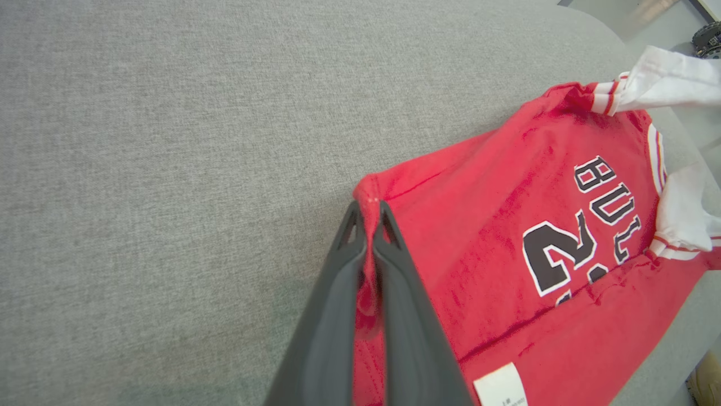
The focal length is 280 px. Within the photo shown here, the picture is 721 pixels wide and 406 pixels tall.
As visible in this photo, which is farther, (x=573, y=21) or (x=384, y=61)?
(x=573, y=21)

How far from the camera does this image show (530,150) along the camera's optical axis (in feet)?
0.710

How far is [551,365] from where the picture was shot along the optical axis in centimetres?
16.3

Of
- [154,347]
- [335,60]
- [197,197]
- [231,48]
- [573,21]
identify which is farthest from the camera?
[573,21]

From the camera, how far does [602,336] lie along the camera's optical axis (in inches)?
7.25

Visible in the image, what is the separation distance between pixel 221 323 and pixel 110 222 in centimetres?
7.0

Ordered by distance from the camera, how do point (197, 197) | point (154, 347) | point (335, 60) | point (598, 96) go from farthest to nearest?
point (598, 96), point (335, 60), point (197, 197), point (154, 347)

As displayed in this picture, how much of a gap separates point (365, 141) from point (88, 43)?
17.3 centimetres

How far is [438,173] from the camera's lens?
18.5 cm

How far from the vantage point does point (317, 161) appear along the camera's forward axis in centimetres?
16.5

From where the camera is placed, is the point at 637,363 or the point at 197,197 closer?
the point at 197,197

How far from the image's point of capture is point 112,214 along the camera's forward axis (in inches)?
4.90

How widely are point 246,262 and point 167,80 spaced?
0.381 ft

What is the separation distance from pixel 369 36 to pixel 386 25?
0.088 feet

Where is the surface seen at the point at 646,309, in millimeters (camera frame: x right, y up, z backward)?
(232, -94, -209)

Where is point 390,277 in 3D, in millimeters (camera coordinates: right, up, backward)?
(8, -22, -73)

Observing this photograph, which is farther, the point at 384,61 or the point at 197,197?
the point at 384,61

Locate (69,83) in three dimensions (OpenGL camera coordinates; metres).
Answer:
(-0.157, 0.060, -0.139)

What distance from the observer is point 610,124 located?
274mm

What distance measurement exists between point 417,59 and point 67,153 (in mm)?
234

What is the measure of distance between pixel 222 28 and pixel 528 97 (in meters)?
0.264

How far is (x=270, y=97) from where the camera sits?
17.1cm

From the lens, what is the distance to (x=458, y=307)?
0.160m
